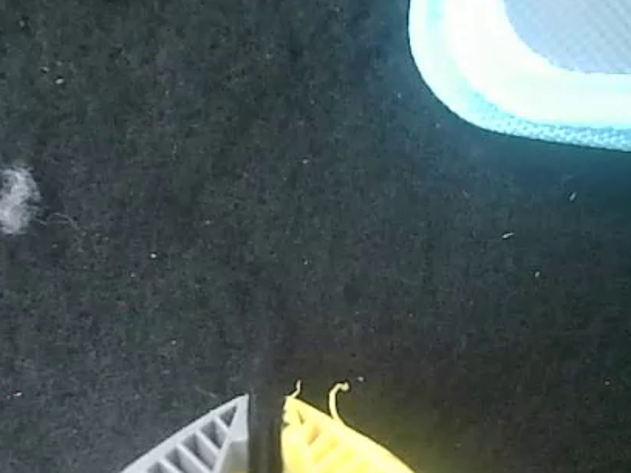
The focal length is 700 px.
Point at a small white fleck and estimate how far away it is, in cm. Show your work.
Position in the image: (13, 197)
Edges: (13, 236), (22, 165)
Apparent span = √((22 - 13)² + (236 - 165)²) = 72 px
Physical span ≈ 1.9 cm
Distance = focal length × physical span / apparent span = 700 × 1.9 / 72 = 18.5 cm
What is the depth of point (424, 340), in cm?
16.2
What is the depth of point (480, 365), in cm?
15.8
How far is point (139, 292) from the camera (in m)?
0.176
